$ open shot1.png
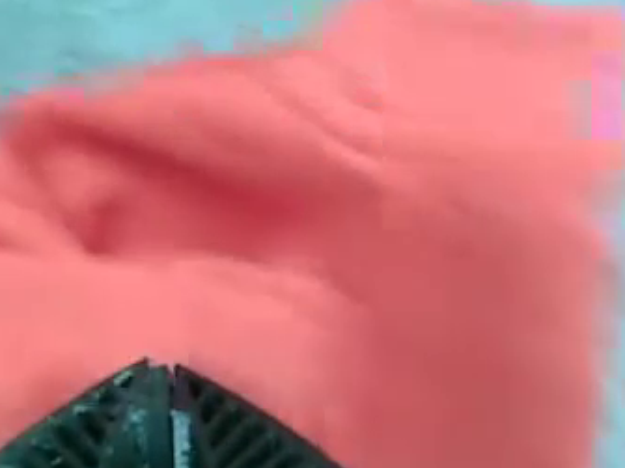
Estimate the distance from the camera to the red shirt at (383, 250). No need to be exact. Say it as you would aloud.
sixteen centimetres
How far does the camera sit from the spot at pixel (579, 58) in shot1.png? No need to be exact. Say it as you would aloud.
seventeen centimetres
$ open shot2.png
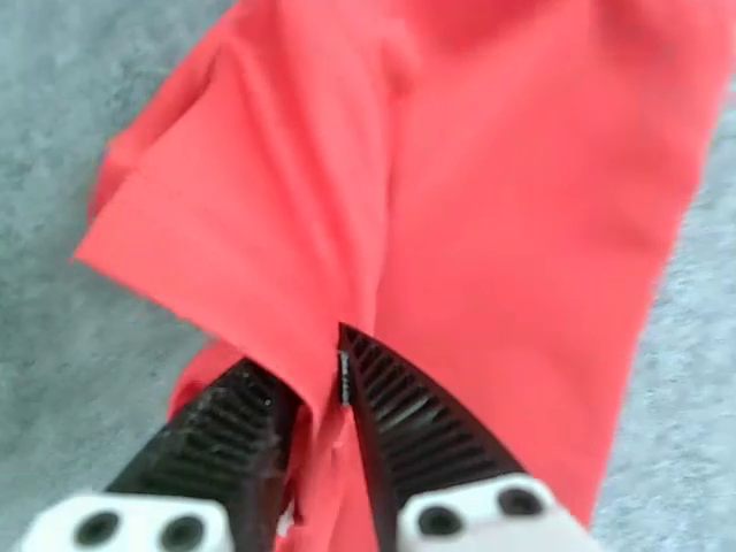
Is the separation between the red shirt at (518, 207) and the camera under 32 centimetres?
yes
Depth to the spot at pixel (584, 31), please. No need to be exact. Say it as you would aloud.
fifteen centimetres
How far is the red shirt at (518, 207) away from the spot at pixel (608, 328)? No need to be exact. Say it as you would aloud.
five centimetres
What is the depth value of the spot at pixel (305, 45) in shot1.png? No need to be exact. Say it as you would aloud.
sixteen centimetres
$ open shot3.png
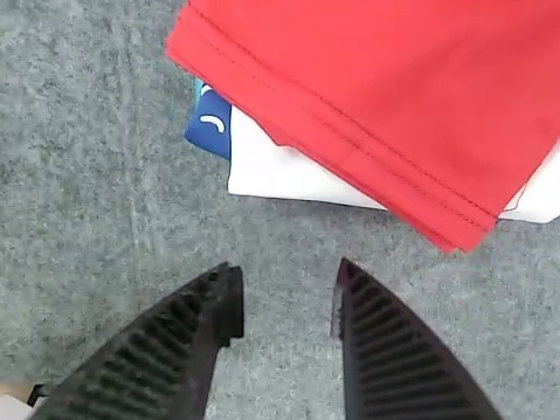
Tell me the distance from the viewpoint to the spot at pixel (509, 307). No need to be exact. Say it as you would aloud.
thirty-one centimetres
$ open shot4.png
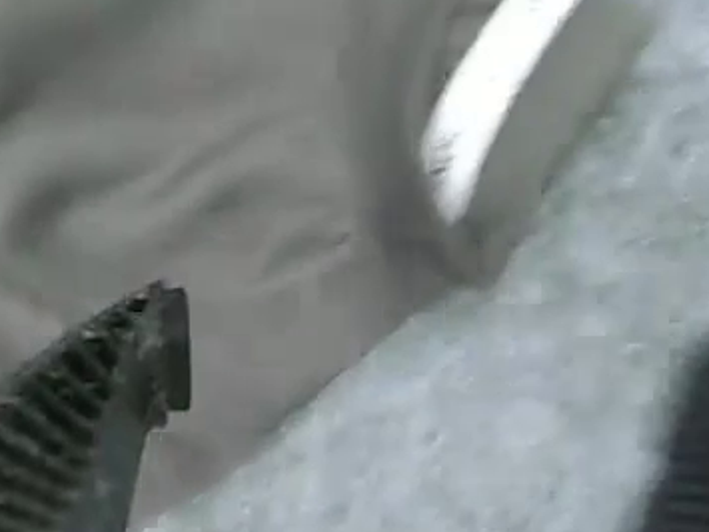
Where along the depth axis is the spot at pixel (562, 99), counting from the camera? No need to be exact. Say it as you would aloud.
twenty-one centimetres
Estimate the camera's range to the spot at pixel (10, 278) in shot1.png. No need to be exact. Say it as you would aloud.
fifteen centimetres
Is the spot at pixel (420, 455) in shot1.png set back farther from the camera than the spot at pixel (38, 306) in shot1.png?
yes
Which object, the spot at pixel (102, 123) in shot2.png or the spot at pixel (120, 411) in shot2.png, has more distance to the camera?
the spot at pixel (120, 411) in shot2.png
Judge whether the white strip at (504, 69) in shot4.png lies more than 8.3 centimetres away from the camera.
yes
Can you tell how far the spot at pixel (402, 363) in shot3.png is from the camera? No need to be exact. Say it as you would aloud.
ten centimetres
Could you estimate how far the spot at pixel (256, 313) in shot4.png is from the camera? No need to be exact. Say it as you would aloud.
twenty-one centimetres
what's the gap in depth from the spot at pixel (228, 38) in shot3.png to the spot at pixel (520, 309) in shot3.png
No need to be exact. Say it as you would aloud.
eleven centimetres
